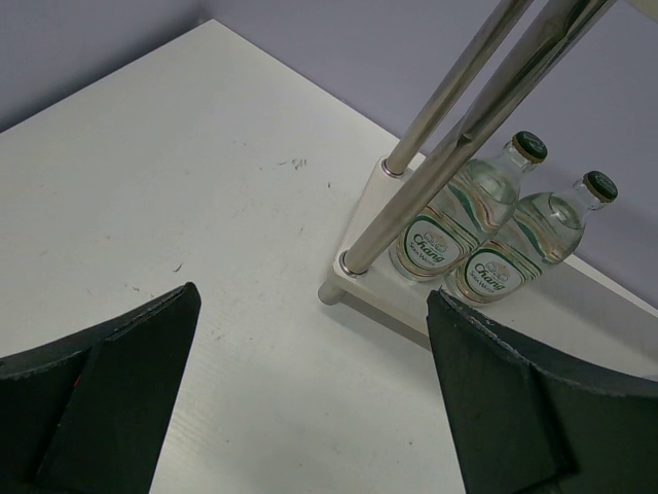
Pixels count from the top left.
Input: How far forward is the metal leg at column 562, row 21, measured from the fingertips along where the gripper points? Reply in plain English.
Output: Along where the gripper points, the separation between its tips and the metal leg at column 562, row 21 is 12.4 cm.
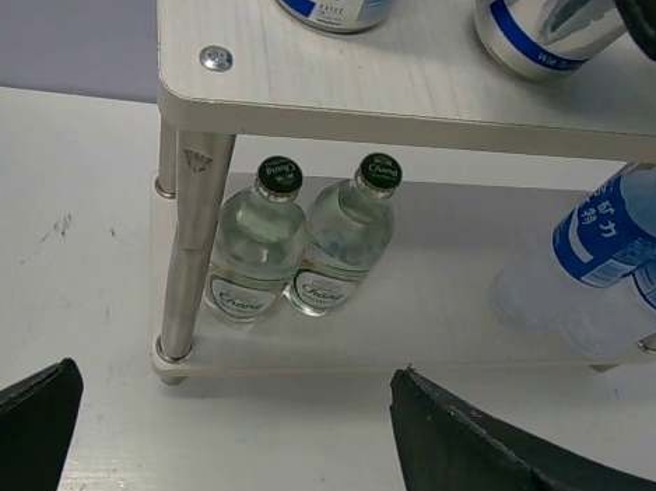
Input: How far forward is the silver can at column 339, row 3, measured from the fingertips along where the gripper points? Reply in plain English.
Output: Along where the gripper points, the separation between its tips and the silver can at column 339, row 3 is 13.2 cm.
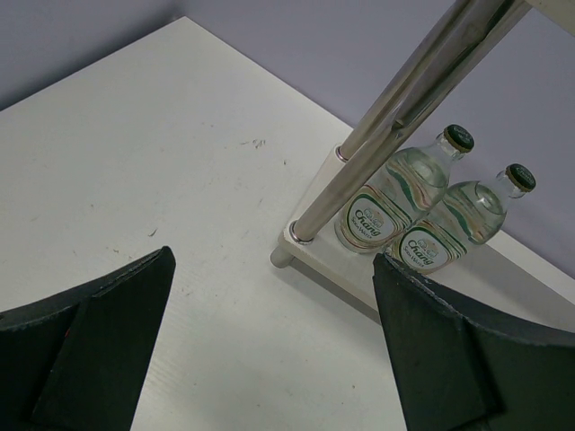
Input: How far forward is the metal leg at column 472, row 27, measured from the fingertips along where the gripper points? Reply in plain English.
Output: Along where the gripper points, the separation between its tips and the metal leg at column 472, row 27 is 12.8 cm.
